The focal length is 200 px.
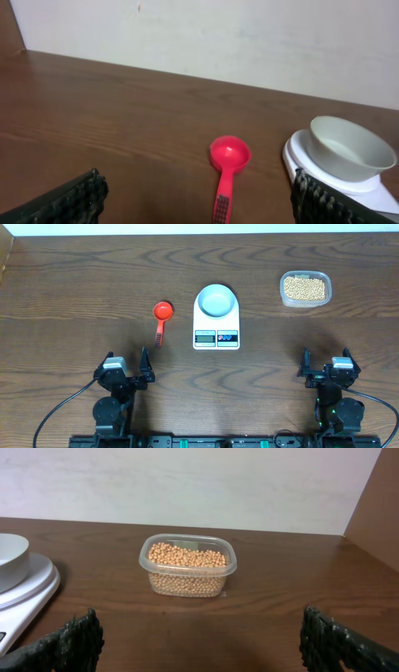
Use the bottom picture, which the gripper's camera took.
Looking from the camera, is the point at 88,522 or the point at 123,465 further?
the point at 88,522

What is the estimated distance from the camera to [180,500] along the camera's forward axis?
579 mm

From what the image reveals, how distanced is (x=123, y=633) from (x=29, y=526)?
49.1 centimetres

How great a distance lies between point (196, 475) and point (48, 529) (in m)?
0.431

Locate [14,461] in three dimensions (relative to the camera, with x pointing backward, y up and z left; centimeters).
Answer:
(-48.1, 23.4, 43.8)

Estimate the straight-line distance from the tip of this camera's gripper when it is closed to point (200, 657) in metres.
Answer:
0.187

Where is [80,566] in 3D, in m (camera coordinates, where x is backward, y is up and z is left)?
(-0.412, -0.017, 0.239)

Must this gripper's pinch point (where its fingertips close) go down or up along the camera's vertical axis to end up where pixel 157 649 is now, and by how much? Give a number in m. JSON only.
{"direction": "down", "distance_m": 0.084}

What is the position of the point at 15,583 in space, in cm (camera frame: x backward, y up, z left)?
(-27.3, -3.4, 24.9)

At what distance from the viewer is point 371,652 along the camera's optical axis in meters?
0.060

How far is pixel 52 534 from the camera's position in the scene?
1.730 ft

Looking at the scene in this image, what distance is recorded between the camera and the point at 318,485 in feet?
1.984

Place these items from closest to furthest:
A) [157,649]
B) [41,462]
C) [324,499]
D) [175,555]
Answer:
[157,649] → [175,555] → [41,462] → [324,499]

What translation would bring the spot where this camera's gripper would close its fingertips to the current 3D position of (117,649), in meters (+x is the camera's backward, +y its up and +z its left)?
(-0.166, -0.082, 0.103)

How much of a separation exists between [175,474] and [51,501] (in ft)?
1.115

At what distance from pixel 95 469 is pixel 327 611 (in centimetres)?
59.9

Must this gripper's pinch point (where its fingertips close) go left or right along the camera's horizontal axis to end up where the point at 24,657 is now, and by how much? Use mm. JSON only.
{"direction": "left", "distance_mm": 52}

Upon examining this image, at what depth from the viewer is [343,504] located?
2.112ft

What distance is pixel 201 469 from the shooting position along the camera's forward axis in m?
0.546

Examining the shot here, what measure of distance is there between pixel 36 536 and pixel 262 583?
56.1 centimetres

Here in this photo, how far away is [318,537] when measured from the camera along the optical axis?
0.625 meters

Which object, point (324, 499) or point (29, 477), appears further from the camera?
point (324, 499)

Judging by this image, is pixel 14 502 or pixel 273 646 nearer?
pixel 273 646

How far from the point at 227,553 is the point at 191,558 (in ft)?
0.218

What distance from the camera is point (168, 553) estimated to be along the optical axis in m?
0.365

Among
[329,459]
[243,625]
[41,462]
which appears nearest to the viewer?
[243,625]

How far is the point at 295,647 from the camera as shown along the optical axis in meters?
0.278
